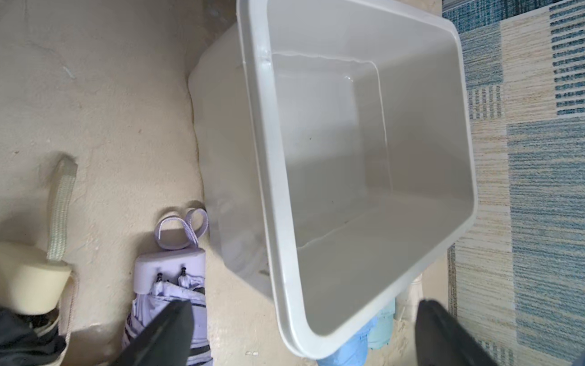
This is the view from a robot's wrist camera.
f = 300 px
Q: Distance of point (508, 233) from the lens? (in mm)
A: 603
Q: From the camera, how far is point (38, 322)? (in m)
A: 0.184
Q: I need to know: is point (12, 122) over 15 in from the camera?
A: No
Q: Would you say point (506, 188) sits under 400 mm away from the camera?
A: No
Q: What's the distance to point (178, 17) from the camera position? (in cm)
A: 26.7
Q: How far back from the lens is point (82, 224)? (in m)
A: 0.230
